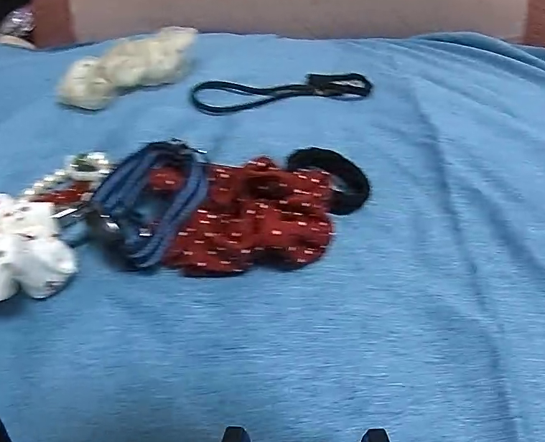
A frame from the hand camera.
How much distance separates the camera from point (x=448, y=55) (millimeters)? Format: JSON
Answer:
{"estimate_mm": 462}
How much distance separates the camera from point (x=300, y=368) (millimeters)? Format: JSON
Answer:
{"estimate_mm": 169}
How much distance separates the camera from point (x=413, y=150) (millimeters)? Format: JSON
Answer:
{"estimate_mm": 287}
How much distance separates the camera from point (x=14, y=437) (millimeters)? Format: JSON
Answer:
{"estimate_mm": 144}
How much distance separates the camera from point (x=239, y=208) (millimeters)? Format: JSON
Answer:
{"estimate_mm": 210}
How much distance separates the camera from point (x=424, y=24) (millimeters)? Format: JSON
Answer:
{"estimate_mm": 522}
